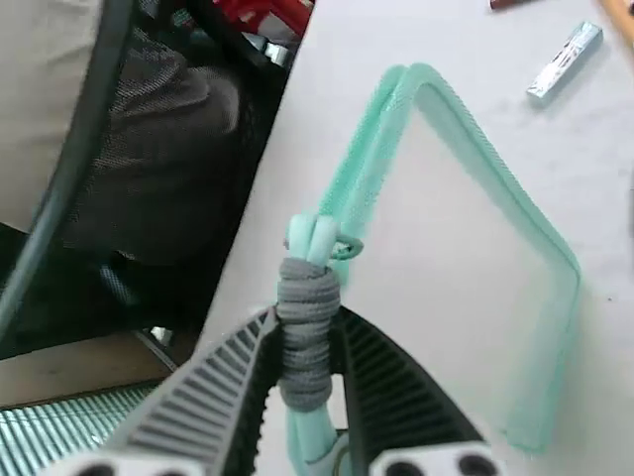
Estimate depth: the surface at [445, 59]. approximately 38.8 centimeters
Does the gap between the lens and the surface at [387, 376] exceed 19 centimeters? no
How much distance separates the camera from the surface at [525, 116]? approximately 34.3 centimeters
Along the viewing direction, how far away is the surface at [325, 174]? approximately 45.4 centimeters
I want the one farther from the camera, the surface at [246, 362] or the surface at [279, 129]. the surface at [279, 129]
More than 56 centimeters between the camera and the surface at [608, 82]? no
